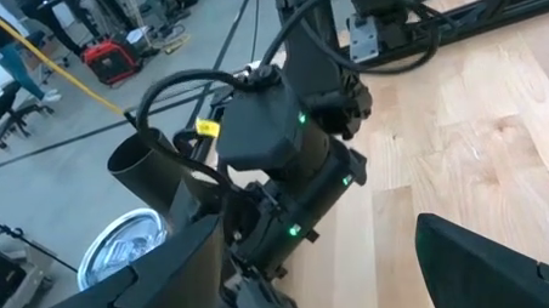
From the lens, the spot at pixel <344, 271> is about 42.6 cm away.
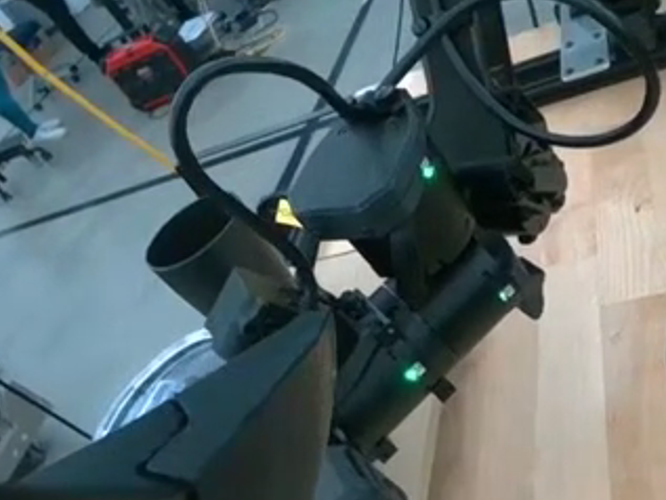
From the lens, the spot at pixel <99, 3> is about 437.3 cm away.
